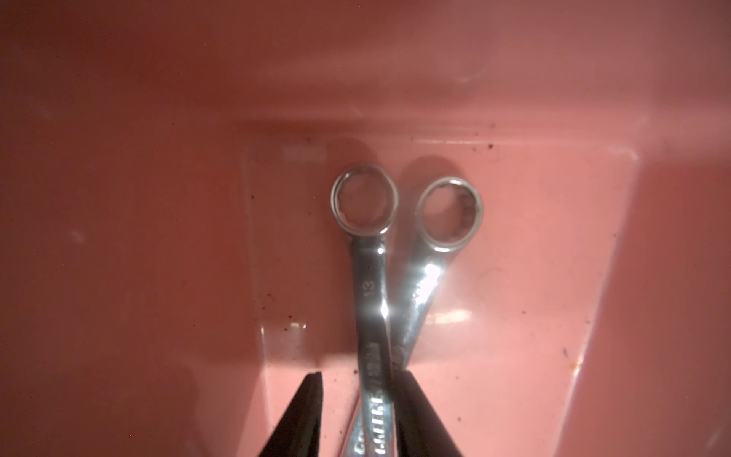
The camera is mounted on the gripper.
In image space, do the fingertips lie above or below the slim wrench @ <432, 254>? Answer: below
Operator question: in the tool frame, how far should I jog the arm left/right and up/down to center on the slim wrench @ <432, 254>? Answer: right 26 millimeters, up 39 millimeters
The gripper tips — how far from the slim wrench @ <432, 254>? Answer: about 50 millimeters
